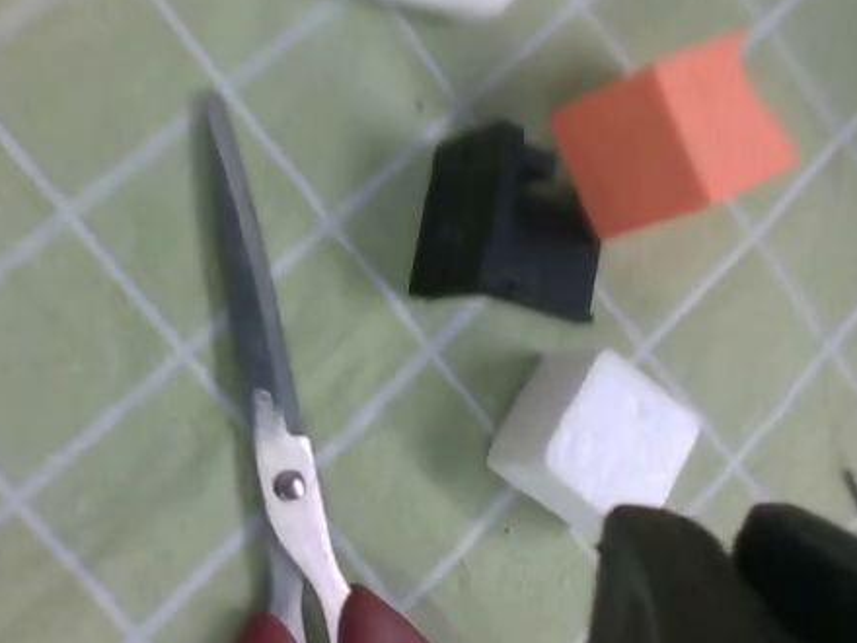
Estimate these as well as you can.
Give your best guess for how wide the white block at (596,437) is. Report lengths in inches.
About 1.6 inches across.
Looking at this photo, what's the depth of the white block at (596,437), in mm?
261 millimeters or so.
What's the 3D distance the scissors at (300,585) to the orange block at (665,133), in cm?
12.3 centimeters or so.
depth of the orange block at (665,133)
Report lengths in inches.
It's roughly 9.7 inches from the lens.
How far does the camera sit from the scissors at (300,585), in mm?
It's about 257 millimeters away.
